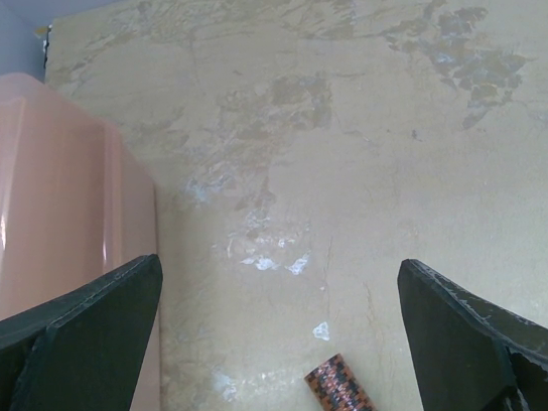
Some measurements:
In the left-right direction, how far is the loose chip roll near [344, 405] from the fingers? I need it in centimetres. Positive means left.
-4.4
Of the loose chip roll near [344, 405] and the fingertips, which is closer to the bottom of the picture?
the loose chip roll near [344, 405]
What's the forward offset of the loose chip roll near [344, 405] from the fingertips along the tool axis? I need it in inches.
1.1
